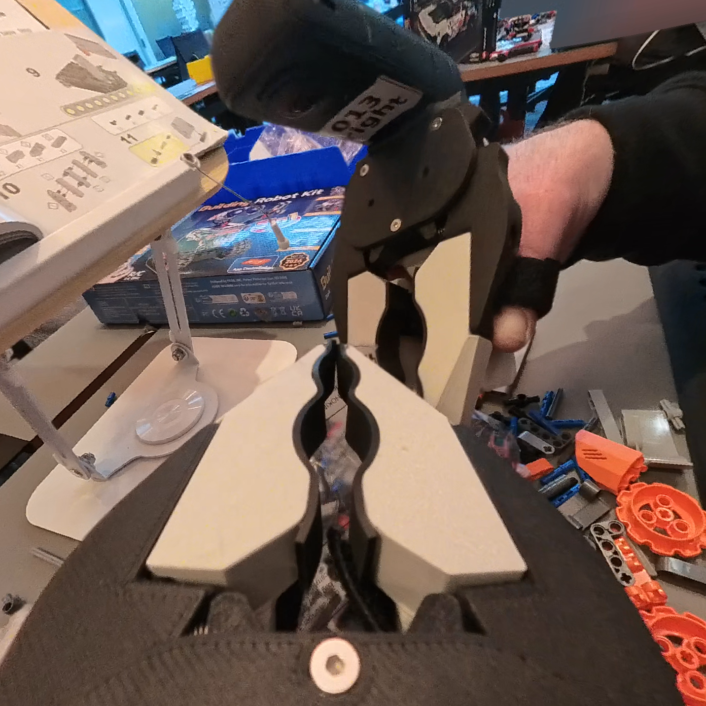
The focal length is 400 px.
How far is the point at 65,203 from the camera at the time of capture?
223 mm

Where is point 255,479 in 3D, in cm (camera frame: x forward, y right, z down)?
(7.7, -2.0, 2.6)

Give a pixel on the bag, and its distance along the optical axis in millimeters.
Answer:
(334, 470), 269 millimeters

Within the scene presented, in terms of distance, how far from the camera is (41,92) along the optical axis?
0.26m

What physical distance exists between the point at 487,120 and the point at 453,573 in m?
0.17

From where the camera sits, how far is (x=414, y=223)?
175mm

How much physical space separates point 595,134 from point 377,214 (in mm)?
109

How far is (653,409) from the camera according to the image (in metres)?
0.26

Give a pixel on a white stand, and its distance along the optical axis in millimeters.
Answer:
(172, 408), 344 millimeters

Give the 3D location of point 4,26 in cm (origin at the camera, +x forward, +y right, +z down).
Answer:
(27.4, -22.9, -21.1)

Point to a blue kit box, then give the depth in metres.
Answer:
(223,270), 0.420 metres

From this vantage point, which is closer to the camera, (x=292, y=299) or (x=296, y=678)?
(x=296, y=678)

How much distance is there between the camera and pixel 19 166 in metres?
0.22

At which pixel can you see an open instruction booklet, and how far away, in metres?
(18, 122), 0.238 metres

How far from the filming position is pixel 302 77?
14.3 cm

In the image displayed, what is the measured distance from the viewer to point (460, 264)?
159 mm

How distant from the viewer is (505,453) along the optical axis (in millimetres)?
195

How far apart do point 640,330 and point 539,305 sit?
8.22 inches
